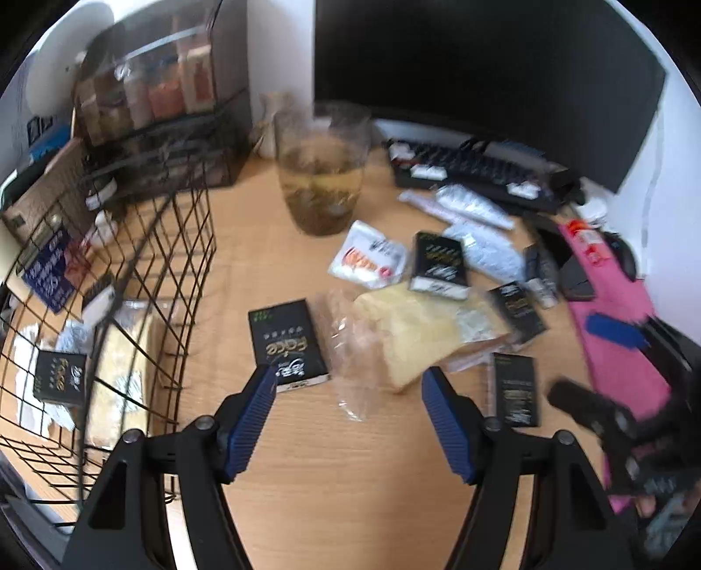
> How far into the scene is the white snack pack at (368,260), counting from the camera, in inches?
Roughly 9.8 in.
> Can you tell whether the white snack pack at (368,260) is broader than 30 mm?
Yes.
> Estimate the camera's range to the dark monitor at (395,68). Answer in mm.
Roughly 201 mm.
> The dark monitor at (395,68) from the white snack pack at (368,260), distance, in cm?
Roughly 21.2 cm.
